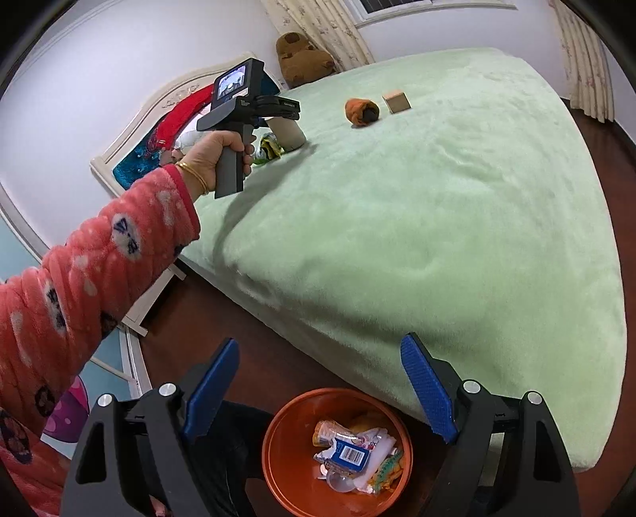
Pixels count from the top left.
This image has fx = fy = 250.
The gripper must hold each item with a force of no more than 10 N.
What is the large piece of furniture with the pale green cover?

It is a bed.

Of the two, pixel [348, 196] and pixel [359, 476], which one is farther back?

pixel [359, 476]

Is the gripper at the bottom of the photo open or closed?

It is open.

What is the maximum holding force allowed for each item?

The maximum holding force is 10 N.

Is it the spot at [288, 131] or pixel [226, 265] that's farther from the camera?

the spot at [288, 131]

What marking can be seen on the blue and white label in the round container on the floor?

The label has a barcode on it.

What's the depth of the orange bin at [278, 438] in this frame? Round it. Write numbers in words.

thirty-six centimetres

